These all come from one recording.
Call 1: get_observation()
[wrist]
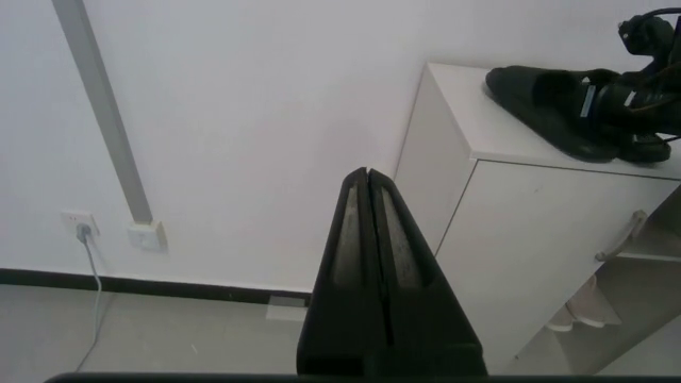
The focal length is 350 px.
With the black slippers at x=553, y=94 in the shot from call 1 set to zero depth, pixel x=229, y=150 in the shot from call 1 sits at 23 cm.
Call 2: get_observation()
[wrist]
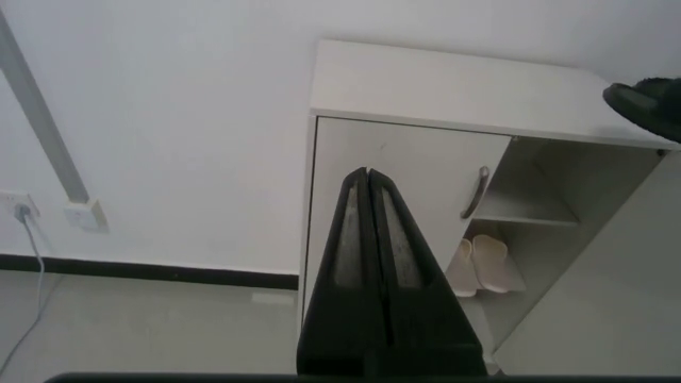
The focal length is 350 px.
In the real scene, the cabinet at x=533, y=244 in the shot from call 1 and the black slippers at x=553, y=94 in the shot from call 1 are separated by 16 cm, point to point.
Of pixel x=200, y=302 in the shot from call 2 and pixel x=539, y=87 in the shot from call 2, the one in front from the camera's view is pixel x=539, y=87 in the shot from call 2.
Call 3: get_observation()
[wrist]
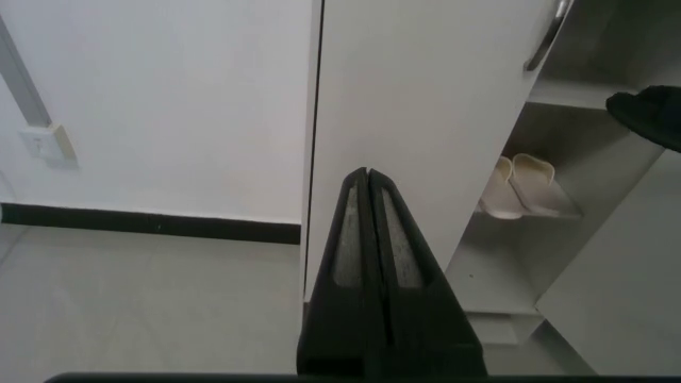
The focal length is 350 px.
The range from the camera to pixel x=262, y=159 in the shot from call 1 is 58 cm.
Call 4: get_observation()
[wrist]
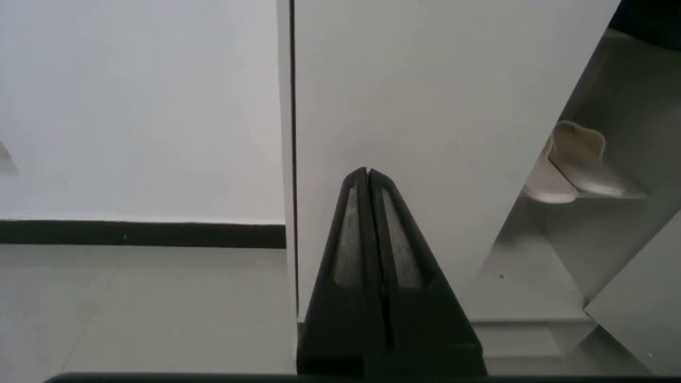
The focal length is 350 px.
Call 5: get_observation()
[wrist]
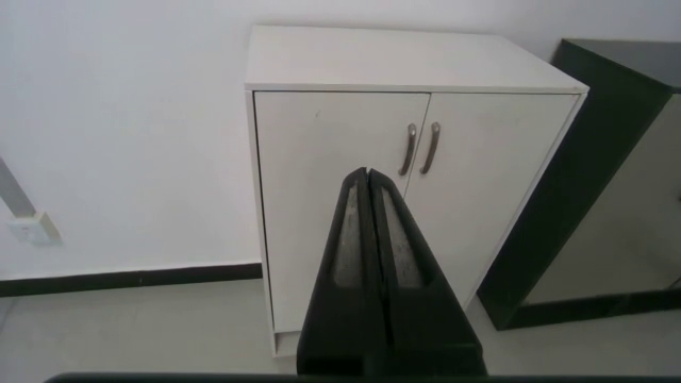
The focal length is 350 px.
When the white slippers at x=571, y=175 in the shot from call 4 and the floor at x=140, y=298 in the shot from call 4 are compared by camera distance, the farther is the floor.
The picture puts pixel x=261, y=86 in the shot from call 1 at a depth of 50 cm.
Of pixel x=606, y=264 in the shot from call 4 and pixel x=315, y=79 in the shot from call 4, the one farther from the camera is pixel x=606, y=264 in the shot from call 4.
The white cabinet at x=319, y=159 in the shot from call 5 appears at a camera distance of 42 cm.
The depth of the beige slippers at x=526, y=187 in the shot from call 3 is 52 cm.
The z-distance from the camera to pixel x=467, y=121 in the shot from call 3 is 34 cm.
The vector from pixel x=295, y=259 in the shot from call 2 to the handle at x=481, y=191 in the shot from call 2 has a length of 52 cm.
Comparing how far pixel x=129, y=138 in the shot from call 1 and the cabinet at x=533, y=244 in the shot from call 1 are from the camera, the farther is pixel x=129, y=138 in the shot from call 1.
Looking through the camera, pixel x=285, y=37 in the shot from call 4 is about 21 cm away.
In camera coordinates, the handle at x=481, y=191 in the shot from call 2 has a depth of 39 cm.
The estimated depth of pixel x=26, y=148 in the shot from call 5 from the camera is 60 cm.
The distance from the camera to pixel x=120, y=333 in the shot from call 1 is 77 cm.
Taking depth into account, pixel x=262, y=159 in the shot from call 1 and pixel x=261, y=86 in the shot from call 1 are 13 cm apart.
